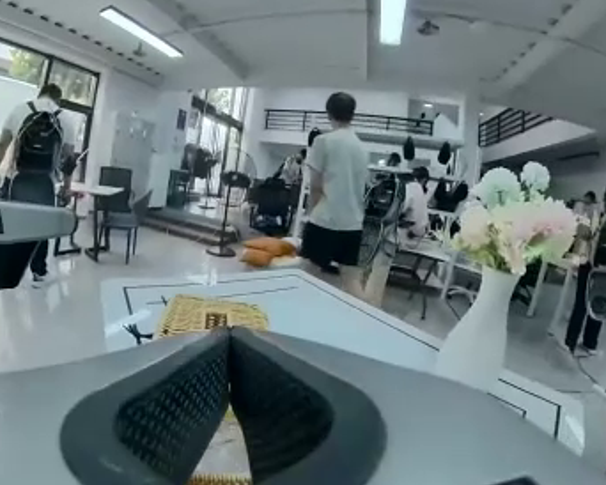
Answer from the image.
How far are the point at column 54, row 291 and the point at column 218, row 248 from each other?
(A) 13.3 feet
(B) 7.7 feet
B
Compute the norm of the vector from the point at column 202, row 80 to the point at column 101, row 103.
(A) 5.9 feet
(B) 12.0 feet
A
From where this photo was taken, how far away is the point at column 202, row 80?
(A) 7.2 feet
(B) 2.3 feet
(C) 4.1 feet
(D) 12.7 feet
D
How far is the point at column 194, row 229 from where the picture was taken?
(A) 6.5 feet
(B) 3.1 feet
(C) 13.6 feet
C
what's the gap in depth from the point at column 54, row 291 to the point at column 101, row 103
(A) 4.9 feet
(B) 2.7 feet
A
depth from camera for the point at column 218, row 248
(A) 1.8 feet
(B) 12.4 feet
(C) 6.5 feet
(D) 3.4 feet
B
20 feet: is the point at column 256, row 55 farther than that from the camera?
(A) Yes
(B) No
B
